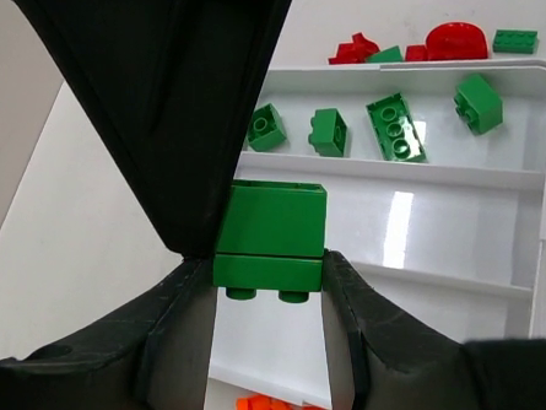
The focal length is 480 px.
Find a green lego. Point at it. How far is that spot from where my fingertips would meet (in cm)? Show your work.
Where the fingertips would meet: pixel (266, 260), depth ≈ 14.9 cm
Green lego: pixel (389, 116), depth ≈ 40.7 cm
Ahead = object depth - fingertip depth = 40.7 - 14.9 = 25.8 cm
Right of the fingertips ≈ 9.4 cm
Down from the fingertips ≈ -9.4 cm
Distance = sqrt(ahead^2 + right^2 + down^2) = sqrt(25.8^2 + 9.4^2 + (-9.4)^2) = 29.0 cm
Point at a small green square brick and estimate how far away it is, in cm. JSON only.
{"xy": [266, 134], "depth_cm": 43.9}
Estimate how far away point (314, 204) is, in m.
0.14
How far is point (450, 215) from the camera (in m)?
0.36
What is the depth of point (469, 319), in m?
0.33
